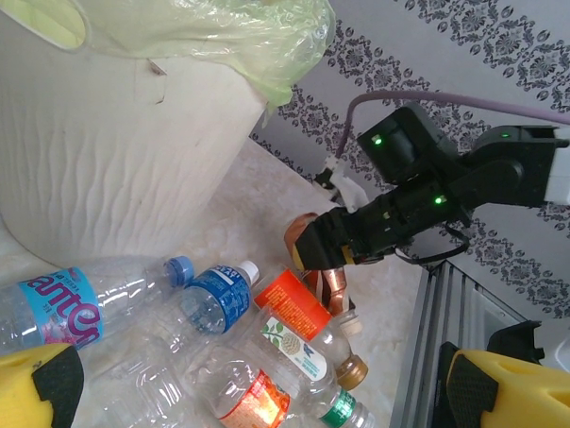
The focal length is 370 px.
Taken left-right from the claw, the pink-and-blue label at (51, 316) is located 6.4 inches to the left.
The depth of the pink-and-blue label at (51, 316) is 11.2 inches.
